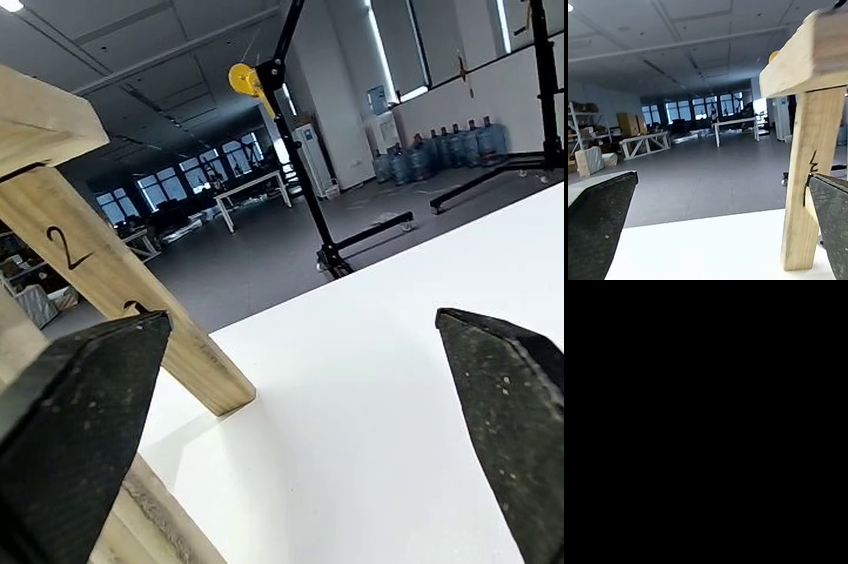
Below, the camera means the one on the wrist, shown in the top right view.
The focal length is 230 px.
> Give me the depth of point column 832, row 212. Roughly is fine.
About 74 millimetres.
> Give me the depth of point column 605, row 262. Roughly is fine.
About 72 millimetres.
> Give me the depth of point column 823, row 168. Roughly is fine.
About 218 millimetres.
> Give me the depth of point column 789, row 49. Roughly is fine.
About 128 millimetres.
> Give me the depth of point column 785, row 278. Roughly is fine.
About 258 millimetres.
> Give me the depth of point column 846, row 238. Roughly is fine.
About 64 millimetres.
